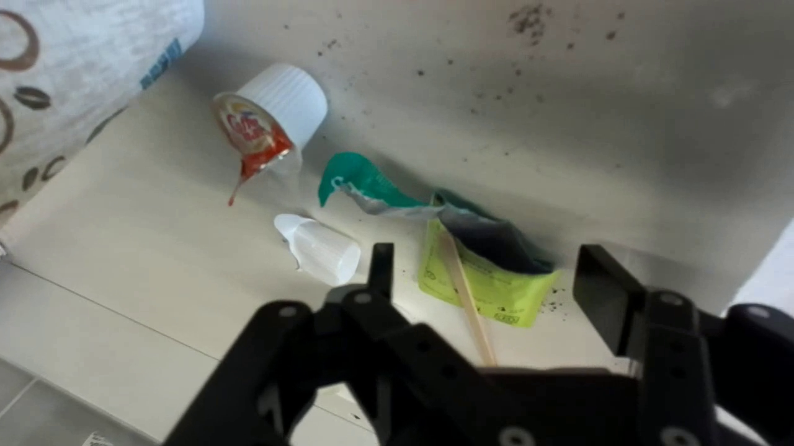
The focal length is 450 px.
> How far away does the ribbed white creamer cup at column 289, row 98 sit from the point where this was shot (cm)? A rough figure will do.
Depth: 15 cm.
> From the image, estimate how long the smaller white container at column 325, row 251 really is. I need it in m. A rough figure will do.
It measures roughly 0.04 m.
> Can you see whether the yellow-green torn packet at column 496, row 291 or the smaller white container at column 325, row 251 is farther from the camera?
The smaller white container lies farther out.
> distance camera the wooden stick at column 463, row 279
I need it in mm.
I'd estimate 194 mm.
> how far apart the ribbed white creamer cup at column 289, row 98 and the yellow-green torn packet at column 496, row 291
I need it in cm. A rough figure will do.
Straight line: 11 cm.
